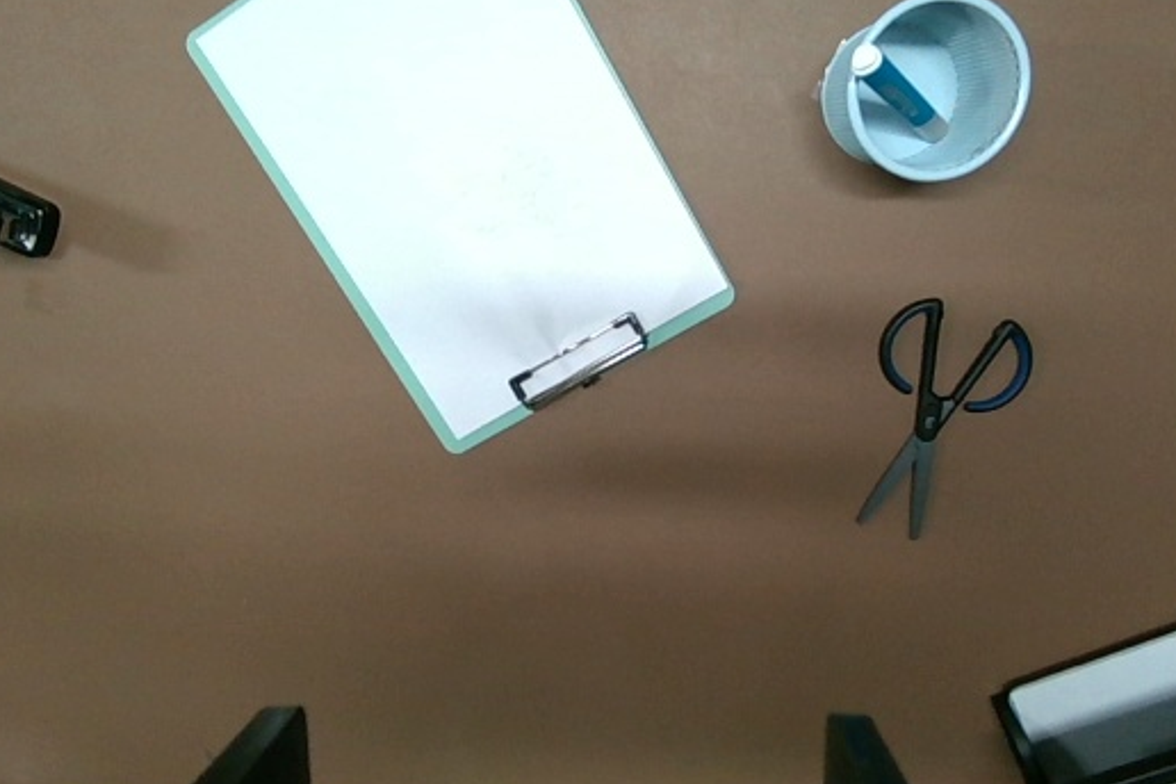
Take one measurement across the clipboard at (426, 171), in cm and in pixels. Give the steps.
Actual span ≈ 22.0 cm
Edges: (311, 236), (611, 68)
Span in pixels = √((611 − 311)² + (236 − 68)²) = 344 px
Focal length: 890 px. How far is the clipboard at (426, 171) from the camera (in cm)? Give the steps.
Depth = focal length × actual span / span in pixels = 890 × 22.0 / 344 = 56.9 cm
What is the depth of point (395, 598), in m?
0.64
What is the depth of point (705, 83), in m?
0.53
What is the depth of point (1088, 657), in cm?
61.7
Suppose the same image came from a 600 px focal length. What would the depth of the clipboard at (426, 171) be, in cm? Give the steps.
Depth = focal length × actual span / span in pixels = 600 × 22.0 / 344 = 38.4 cm
